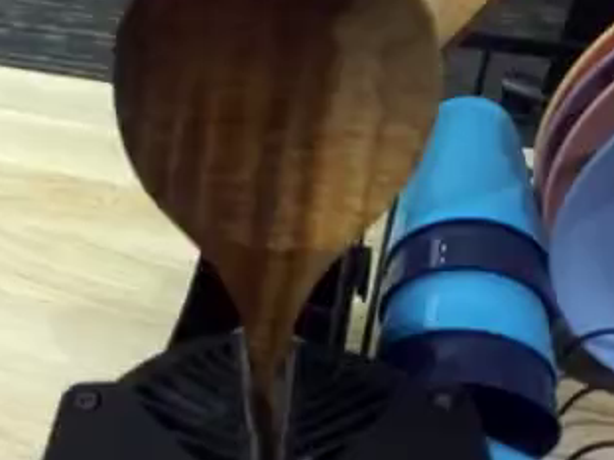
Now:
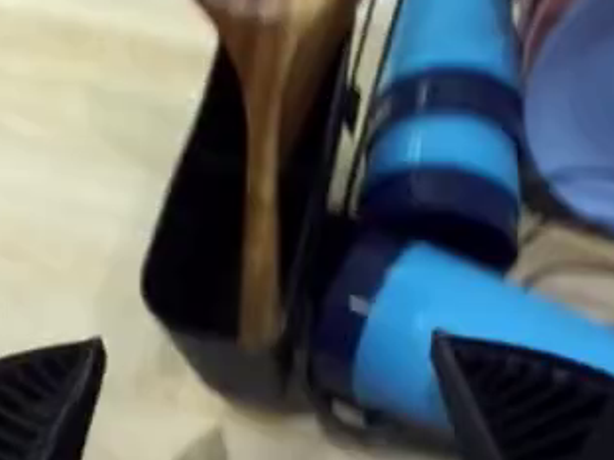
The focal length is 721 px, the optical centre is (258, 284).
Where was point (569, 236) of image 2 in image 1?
[612, 403]
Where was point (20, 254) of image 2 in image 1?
[3, 430]
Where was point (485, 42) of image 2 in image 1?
[499, 192]
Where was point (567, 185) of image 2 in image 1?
[606, 348]
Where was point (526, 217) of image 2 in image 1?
[562, 383]
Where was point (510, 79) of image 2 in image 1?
[531, 231]
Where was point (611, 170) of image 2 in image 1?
out of view
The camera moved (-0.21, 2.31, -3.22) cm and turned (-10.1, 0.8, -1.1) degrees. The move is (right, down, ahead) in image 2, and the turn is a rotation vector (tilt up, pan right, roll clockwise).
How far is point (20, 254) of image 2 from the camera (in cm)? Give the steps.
Match in image 1: (3, 430)
Lens distortion: small
Corrected for the turn = (3, 430) rotated by (10.1, -0.8, 1.1) degrees = (-5, 296)
Disparity in y = 296 − 254 = 42 px
Pixels from centre = 296 − 284 = 12 px
Depth = (focal length × move down − pixels from centre × move ahead) ÷ disparity = (721 × 2.31 − 12 × (-3.22)) ÷ 42 = (1665.51 − (-38.64)) ÷ 42 = 1704.15 ÷ 42 = 40.6 cm
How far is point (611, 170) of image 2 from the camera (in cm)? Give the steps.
Match in image 1: out of view, so can't triangulate
Depth ≈ 36.5 cm
